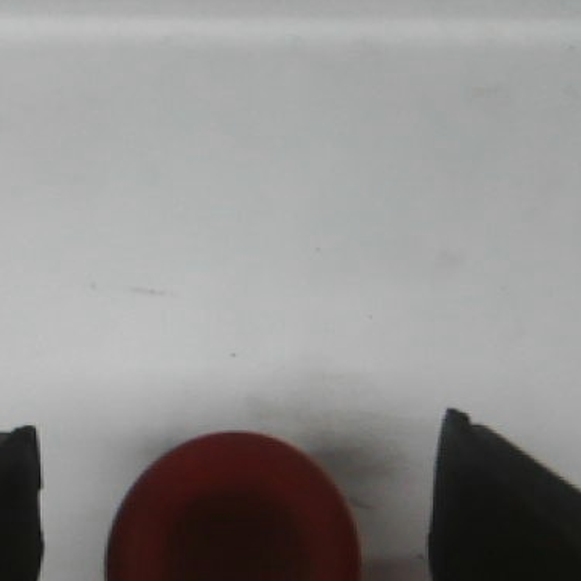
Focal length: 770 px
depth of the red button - 10.9 centimeters
